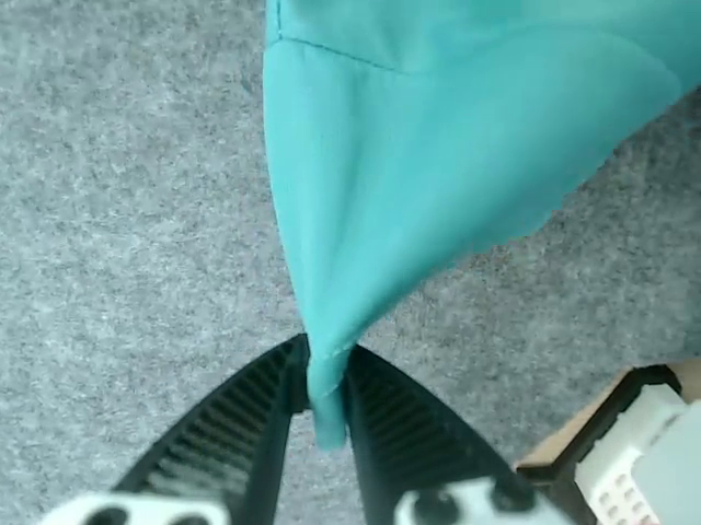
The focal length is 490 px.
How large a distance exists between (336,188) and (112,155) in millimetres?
92

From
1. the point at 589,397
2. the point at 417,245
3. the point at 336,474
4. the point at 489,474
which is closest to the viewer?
the point at 489,474

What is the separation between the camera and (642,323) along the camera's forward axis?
189mm

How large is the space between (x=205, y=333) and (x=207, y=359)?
1.2 centimetres

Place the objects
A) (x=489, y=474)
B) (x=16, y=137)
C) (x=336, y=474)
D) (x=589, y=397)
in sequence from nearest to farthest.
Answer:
(x=489, y=474)
(x=16, y=137)
(x=589, y=397)
(x=336, y=474)

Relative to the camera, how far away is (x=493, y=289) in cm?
18.8

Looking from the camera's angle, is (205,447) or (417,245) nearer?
(205,447)

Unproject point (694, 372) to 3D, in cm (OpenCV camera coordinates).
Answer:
(14.0, 4.4, 19.9)

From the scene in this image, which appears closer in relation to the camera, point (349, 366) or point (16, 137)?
point (349, 366)

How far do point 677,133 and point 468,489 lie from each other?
5.83 inches

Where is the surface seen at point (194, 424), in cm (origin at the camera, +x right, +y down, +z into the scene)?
(-3.0, 3.1, 9.5)

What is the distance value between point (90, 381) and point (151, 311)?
0.147 feet

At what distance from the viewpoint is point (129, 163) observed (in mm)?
173

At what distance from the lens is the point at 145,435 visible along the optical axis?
8.58 inches

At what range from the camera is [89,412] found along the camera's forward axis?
213 millimetres

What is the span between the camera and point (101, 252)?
0.611ft

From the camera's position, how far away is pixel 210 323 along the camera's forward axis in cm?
19.6

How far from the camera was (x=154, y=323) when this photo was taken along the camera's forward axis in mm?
197

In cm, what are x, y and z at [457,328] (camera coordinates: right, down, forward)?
(4.3, 2.5, 19.4)

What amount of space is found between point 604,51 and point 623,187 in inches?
2.56

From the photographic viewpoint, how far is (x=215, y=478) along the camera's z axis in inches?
3.23

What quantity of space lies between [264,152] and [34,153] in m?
0.080

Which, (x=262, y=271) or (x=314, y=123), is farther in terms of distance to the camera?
(x=262, y=271)
